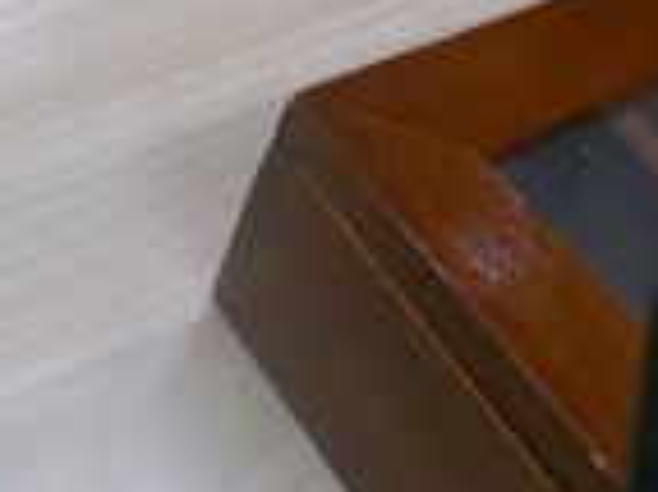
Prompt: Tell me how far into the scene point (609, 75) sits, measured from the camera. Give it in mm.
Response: It's about 192 mm away.

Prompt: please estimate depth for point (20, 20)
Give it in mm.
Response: 231 mm from the camera.

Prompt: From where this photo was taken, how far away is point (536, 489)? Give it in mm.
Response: The camera is 151 mm from point (536, 489).

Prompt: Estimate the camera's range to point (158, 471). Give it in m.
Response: Estimated at 0.179 m.

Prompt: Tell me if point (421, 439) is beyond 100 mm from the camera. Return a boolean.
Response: true

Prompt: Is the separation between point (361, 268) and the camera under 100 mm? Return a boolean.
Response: false

